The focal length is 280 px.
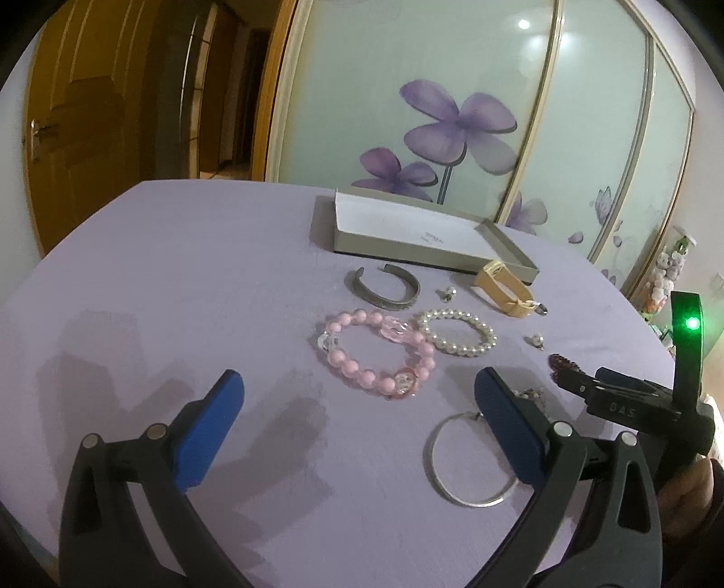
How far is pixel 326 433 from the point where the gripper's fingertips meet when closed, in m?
0.053

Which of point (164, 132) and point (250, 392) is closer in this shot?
point (250, 392)

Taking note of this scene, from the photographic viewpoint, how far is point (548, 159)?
81.6cm

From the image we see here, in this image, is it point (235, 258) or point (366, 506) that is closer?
point (366, 506)

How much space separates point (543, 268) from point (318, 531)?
1.718ft

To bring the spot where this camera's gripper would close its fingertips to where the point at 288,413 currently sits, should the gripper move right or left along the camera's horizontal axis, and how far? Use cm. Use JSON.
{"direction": "left", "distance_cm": 4.3}

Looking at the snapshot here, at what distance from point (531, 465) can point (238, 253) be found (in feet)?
0.958

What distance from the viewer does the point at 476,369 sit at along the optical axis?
0.211 metres

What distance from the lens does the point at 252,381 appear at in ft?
0.532

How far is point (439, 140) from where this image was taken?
2.468 ft

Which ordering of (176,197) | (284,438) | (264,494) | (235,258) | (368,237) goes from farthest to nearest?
(176,197) > (368,237) > (235,258) > (284,438) > (264,494)

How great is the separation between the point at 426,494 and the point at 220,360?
15.6 centimetres

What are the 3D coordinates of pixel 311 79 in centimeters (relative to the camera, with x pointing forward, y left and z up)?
(59.7, 13.9, 60.3)

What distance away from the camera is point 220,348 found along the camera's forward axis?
0.578ft

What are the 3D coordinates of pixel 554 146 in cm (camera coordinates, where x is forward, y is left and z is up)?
(77.7, -75.6, 58.2)

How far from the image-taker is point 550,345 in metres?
0.258

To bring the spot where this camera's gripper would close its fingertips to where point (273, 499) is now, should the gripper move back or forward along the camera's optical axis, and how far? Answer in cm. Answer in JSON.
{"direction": "back", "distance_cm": 2.2}

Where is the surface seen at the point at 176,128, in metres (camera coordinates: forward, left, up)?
(1.562, 1.482, 1.340)

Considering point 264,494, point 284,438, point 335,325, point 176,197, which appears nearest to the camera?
point 264,494

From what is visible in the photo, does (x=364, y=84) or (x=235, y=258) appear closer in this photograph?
(x=235, y=258)

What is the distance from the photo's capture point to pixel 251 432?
13.6 cm

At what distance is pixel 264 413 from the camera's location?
14.8 cm

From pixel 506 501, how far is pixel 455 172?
0.914 metres

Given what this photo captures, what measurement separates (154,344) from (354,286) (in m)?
0.185

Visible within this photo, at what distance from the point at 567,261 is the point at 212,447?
0.722 m

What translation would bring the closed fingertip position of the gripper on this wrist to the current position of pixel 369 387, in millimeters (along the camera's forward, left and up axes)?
(46, -6, -26)

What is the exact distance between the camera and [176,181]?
42.1 centimetres
